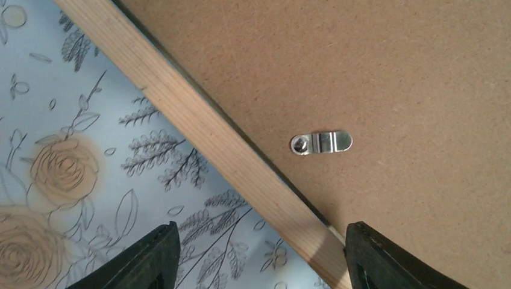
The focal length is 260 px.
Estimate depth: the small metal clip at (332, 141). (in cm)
Close to 11 cm.
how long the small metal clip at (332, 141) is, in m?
0.03 m end to end.
